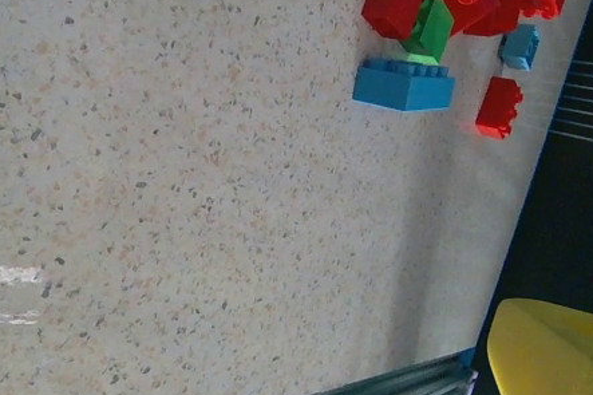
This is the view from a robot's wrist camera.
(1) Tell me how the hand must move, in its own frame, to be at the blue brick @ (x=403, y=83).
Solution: Right 0.088 metres, down 0.027 metres, forward 0.185 metres.
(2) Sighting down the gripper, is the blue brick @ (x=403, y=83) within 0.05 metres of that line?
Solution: No.
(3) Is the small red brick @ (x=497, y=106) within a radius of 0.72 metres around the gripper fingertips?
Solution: Yes.
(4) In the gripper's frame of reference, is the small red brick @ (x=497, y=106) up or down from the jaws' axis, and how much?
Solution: Down 0.116 metres.
